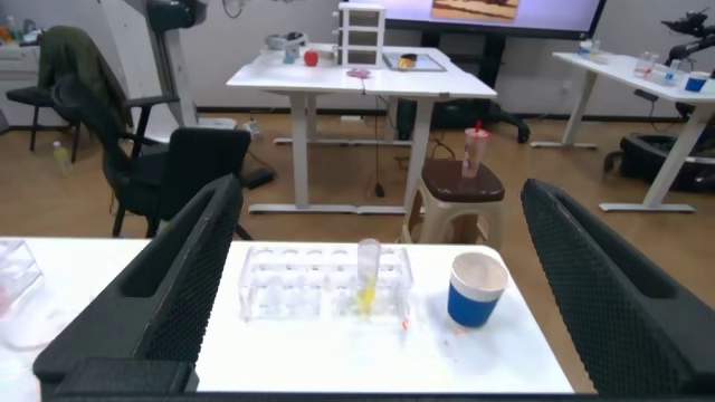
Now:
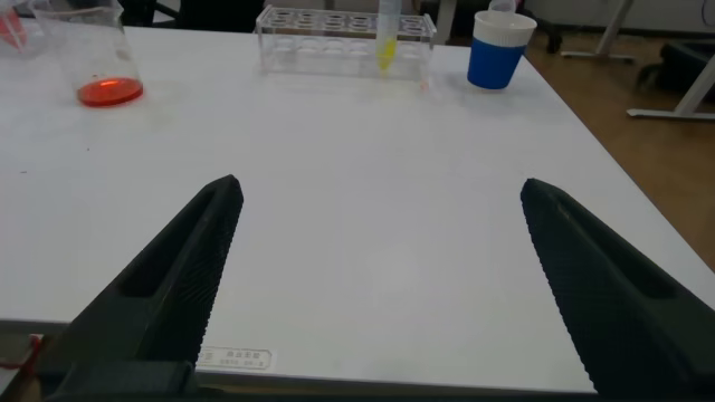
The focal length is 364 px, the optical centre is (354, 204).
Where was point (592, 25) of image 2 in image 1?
[555, 113]
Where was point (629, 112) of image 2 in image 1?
[601, 206]
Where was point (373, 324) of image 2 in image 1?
out of view
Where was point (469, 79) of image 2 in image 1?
[450, 314]
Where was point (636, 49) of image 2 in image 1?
[598, 135]
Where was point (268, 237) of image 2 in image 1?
out of view
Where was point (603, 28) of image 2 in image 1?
[565, 117]
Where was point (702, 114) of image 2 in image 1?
[669, 205]
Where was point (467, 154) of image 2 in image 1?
out of view
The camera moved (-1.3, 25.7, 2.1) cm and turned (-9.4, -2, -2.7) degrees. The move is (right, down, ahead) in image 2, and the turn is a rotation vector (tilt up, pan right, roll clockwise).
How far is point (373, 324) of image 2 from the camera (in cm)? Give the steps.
In image 1: out of view, so can't triangulate
Depth by eye ~ 24.5 cm
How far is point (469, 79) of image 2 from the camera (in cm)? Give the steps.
In image 1: (450, 314)
Lens distortion: small
Corrected for the turn = (450, 314) rotated by (9.4, 2, 2.7) degrees = (456, 257)
Shift in y = 257 - 79 = 178 px
Pixels from centre = 257 - 204 = 53 px
Depth = (focal length * move down - pixels from centre * move ahead) / shift = (364 * 25.7 - 53 * 2.1) / 178 = (9354.8 - 111.3) / 178 = 9243.5 / 178 = 51.9 cm
